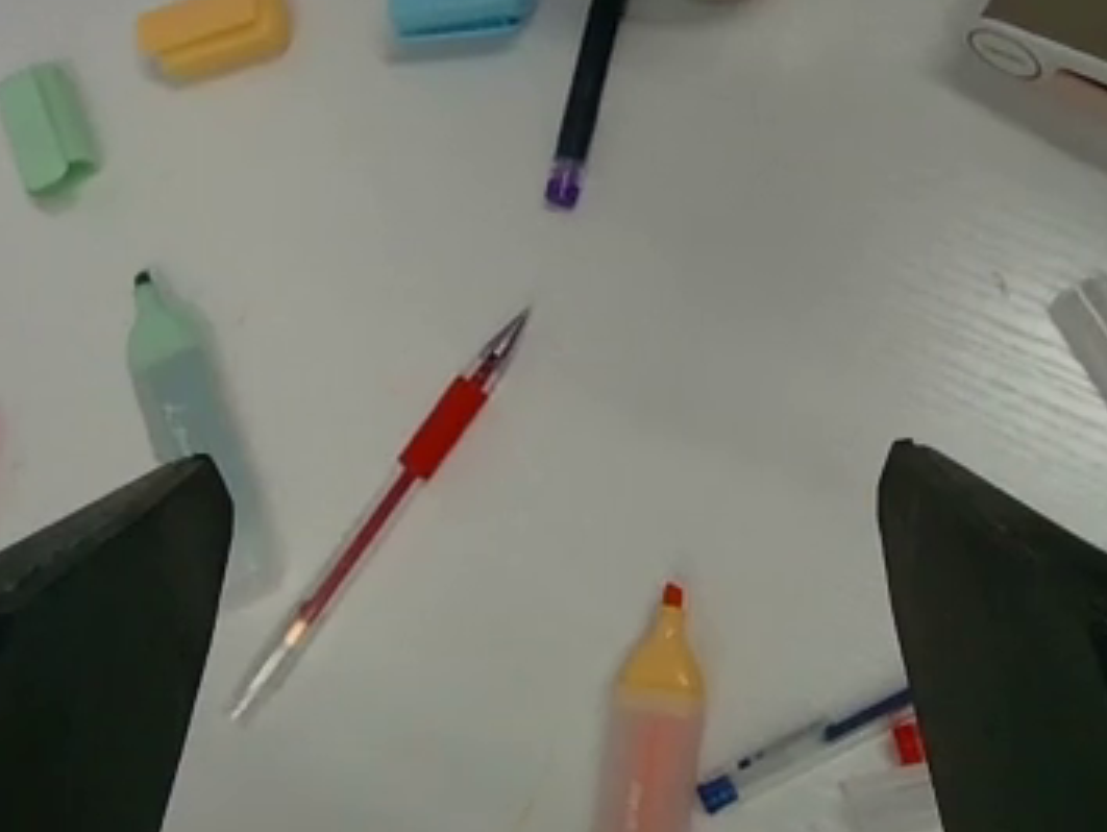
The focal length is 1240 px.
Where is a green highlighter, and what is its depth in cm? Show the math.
Position in the image: (173, 373)
Edge pixels: (155, 448), (233, 423)
Apparent span = sqrt((233 - 155)^2 + (448 - 423)^2) = 82 px
Actual span ≈ 2.4 cm
Distance = focal length * actual span / apparent span = 1240 * 2.4 / 82 = 36.3 cm
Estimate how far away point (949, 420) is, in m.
0.31
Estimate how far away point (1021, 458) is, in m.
0.30
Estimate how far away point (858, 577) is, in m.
0.31
